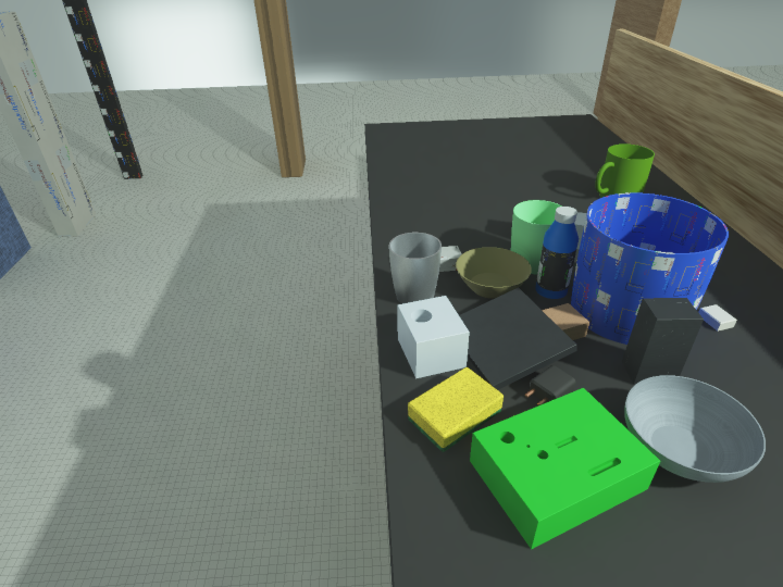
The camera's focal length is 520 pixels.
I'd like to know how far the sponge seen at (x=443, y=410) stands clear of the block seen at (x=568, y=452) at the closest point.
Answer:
2.6 centimetres
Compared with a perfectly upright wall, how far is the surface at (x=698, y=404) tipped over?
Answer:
41 degrees
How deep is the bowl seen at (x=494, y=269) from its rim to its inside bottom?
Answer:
3.5 centimetres
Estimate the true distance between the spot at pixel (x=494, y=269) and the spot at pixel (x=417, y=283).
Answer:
16.8 centimetres
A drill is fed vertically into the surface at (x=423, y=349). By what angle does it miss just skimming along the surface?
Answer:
0 degrees
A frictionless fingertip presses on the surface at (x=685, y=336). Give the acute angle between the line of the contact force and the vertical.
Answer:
90 degrees
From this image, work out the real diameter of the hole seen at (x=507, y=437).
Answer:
1.6 centimetres
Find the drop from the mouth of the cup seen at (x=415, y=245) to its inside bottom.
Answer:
9.1 centimetres
